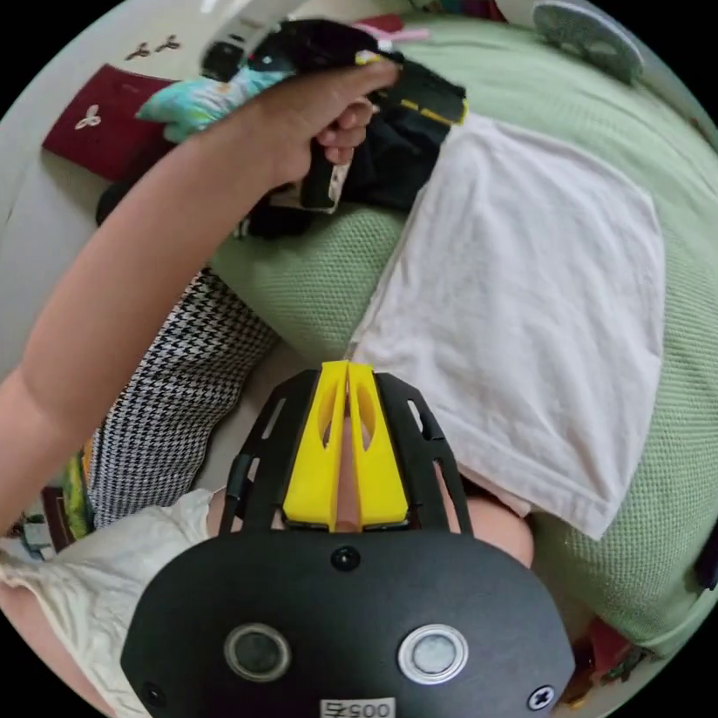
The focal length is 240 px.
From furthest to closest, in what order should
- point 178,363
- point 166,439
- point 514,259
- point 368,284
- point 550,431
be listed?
point 166,439
point 178,363
point 368,284
point 514,259
point 550,431

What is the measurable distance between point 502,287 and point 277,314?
0.27m

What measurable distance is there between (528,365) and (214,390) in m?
0.83

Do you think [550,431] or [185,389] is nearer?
[550,431]

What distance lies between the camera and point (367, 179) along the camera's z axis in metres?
0.24

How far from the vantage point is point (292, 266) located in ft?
0.98

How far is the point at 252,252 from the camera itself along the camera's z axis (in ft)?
1.10

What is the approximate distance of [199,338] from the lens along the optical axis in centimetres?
57.6

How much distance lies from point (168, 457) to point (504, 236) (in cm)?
111.0

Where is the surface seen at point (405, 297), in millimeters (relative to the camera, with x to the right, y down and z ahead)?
(44, -58, 223)

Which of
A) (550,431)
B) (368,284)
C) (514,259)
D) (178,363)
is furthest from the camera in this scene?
(178,363)

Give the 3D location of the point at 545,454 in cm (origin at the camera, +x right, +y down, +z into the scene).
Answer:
(15.4, 7.6, 15.6)

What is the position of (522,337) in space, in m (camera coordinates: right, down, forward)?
(0.137, -0.019, 0.177)

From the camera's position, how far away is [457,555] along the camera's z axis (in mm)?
42

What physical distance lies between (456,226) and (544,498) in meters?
0.26

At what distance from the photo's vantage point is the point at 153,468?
2.193 feet

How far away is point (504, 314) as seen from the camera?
18.5 centimetres

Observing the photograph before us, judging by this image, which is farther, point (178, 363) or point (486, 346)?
point (178, 363)

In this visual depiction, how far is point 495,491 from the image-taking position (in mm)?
176

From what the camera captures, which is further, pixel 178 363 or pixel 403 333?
pixel 178 363

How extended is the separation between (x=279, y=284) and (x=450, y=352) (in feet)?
0.77

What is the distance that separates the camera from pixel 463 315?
200 millimetres

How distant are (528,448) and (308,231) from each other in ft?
1.12
